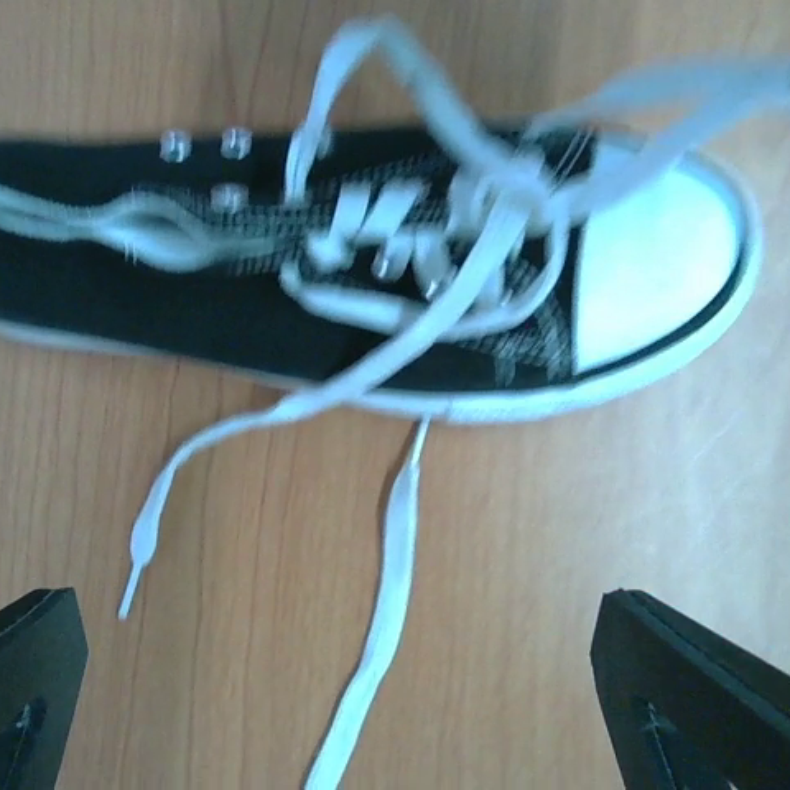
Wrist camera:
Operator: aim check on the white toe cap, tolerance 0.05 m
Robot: No
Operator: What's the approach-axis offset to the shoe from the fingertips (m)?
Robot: Approximately 0.103 m
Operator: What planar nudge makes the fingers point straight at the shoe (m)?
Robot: Right 0.032 m and up 0.029 m
